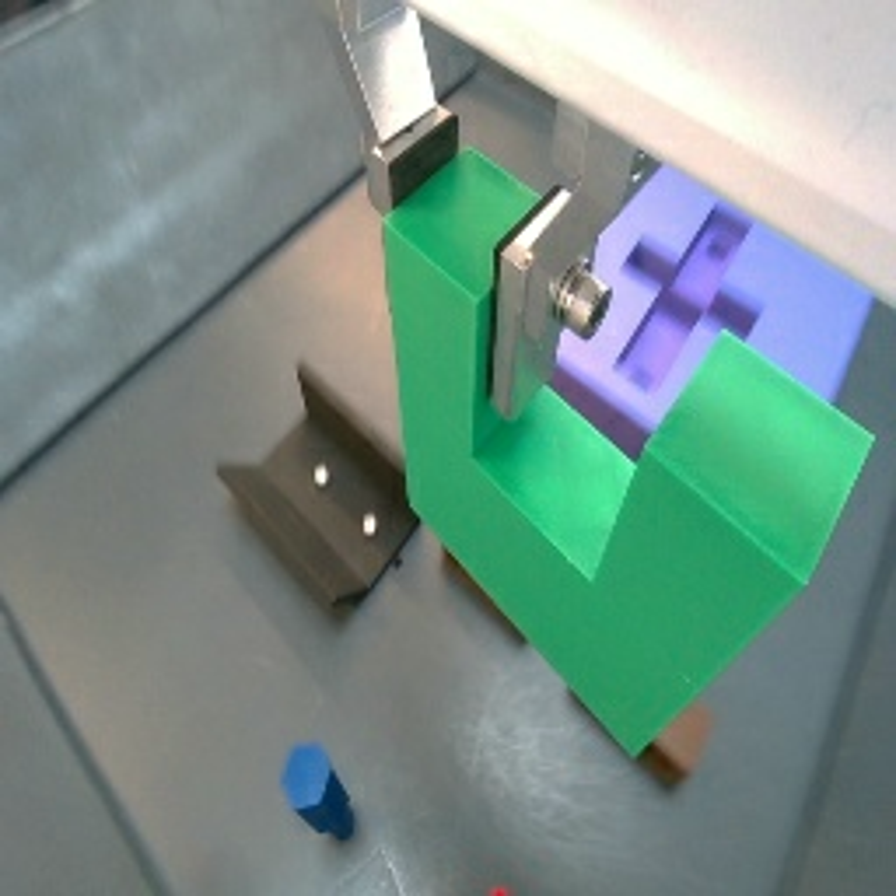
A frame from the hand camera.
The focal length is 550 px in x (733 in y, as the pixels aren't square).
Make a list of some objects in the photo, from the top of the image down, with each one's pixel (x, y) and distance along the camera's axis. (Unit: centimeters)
purple block: [684, 267], 47.2 cm
black metal bracket: [330, 502], 40.8 cm
brown block: [680, 747], 30.5 cm
blue hexagonal peg: [313, 789], 23.6 cm

